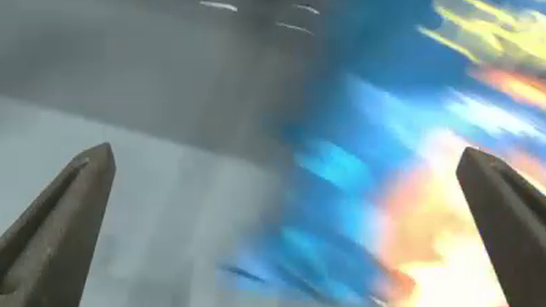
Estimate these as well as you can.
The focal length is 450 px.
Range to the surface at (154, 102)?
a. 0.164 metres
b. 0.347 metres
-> b
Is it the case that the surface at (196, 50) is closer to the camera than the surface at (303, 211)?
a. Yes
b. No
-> b
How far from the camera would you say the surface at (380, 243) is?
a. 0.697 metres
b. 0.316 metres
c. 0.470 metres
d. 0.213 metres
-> d
